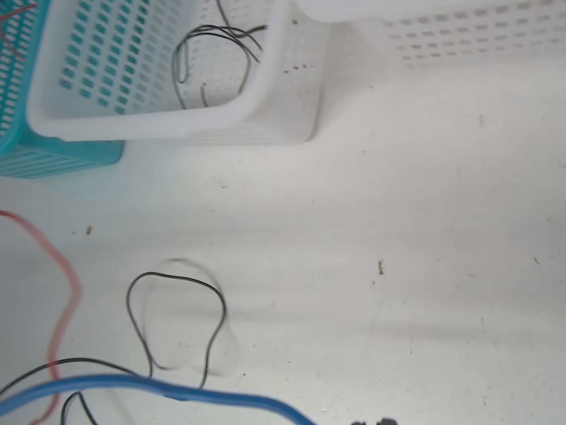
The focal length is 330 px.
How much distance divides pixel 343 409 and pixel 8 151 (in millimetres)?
398

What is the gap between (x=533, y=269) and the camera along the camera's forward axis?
0.605 feet

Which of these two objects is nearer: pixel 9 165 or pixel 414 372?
pixel 414 372

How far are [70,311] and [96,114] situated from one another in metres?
0.235

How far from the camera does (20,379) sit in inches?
18.38

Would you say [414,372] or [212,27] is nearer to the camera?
[414,372]

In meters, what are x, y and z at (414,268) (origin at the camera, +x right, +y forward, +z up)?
(0.100, 0.230, -0.040)

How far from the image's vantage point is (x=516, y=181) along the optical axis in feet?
0.682

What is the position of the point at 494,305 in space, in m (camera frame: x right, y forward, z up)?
(0.142, 0.191, -0.058)

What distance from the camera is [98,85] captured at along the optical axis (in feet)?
1.286

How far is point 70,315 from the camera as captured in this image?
18.12 inches

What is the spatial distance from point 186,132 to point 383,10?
0.157m

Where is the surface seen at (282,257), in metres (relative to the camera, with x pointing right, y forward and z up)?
(0.002, 0.298, -0.040)

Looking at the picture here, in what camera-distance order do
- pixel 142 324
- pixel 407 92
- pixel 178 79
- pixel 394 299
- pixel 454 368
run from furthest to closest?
pixel 178 79 > pixel 142 324 > pixel 407 92 > pixel 394 299 > pixel 454 368

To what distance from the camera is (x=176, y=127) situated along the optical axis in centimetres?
27.3

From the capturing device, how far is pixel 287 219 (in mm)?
309

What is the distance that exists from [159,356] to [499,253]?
33.3 cm

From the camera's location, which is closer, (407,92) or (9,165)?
(407,92)

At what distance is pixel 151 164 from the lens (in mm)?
458

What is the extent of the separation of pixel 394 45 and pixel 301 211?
0.145 metres

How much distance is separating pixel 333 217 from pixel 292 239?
4.3 centimetres

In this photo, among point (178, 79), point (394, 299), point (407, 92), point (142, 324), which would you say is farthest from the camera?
point (178, 79)

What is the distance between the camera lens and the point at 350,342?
9.38 inches
